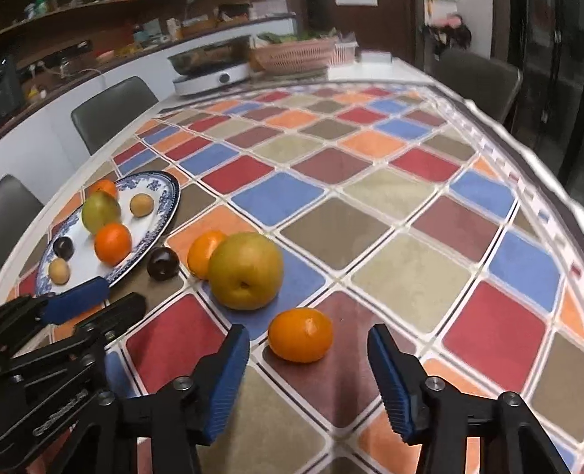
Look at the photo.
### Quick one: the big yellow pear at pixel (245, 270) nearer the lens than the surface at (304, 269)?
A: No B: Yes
B: Yes

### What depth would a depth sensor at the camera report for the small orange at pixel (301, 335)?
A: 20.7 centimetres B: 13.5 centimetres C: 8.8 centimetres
B: 13.5 centimetres

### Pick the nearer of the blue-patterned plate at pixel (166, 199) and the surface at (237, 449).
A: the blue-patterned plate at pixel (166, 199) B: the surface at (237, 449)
B: the surface at (237, 449)

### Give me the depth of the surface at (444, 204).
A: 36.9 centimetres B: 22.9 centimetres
B: 22.9 centimetres

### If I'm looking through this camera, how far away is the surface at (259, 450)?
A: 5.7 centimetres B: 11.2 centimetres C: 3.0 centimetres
B: 11.2 centimetres

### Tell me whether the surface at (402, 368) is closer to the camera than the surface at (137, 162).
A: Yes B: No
A: Yes

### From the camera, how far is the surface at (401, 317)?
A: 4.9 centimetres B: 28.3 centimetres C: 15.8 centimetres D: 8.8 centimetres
C: 15.8 centimetres

